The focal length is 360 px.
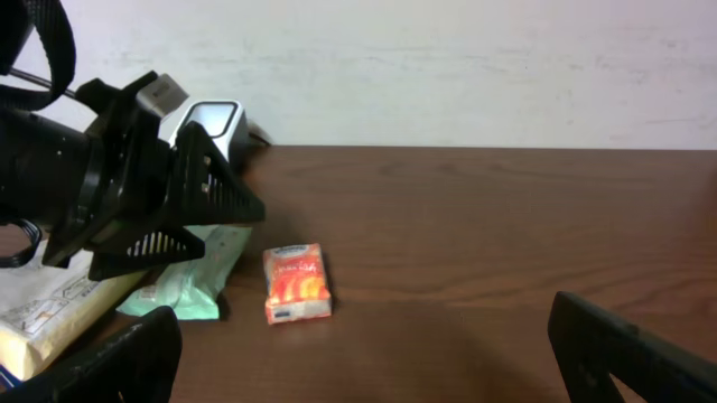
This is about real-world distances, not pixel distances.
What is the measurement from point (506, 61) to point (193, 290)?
509 mm

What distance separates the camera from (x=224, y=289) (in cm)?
33.4

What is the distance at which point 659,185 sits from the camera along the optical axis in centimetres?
48.3

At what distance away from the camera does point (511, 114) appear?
22.46 inches

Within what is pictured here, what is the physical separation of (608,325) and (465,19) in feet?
1.722

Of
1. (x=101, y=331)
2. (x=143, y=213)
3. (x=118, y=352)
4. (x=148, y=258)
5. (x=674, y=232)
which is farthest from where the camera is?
(x=674, y=232)

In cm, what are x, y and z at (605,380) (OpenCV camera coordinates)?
(5.6, 4.0, 8.0)

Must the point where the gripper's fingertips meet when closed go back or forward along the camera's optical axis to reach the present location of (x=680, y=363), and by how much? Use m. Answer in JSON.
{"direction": "back", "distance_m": 0.035}

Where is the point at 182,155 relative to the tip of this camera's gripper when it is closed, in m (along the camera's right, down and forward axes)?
(-0.099, -0.060, 0.112)

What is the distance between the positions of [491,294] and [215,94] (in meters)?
0.506

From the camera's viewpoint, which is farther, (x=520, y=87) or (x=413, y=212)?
(x=520, y=87)

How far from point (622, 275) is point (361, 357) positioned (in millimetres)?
260

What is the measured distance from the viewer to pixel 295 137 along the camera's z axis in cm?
61.5

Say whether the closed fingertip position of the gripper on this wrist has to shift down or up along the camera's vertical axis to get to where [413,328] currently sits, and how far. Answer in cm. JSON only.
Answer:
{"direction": "down", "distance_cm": 6.9}

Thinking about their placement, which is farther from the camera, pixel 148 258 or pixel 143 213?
pixel 148 258

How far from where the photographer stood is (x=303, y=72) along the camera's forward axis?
0.559 metres

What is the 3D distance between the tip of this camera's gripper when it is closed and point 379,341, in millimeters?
205

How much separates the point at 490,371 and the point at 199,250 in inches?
9.45

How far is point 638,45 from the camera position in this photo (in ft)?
1.669

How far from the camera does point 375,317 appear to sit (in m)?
0.304

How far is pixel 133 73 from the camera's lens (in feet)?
1.896

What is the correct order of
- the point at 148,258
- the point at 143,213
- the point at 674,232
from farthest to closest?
the point at 674,232 → the point at 148,258 → the point at 143,213

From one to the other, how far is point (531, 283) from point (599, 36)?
0.396 meters

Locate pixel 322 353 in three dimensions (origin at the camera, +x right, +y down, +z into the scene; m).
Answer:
(-0.025, 0.117, 0.276)

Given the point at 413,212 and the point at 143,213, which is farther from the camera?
the point at 413,212

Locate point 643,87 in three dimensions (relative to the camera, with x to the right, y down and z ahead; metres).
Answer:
(0.430, -0.167, 0.536)

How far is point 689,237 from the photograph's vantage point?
386mm
